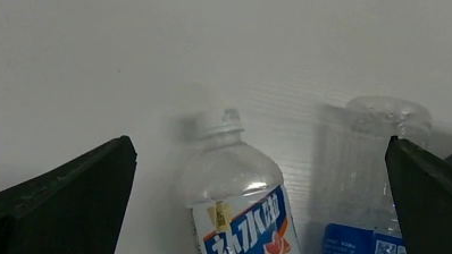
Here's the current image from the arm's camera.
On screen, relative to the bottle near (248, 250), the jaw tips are higher.
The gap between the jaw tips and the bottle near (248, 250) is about 13.3 cm.
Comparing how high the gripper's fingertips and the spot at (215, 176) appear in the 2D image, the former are higher.
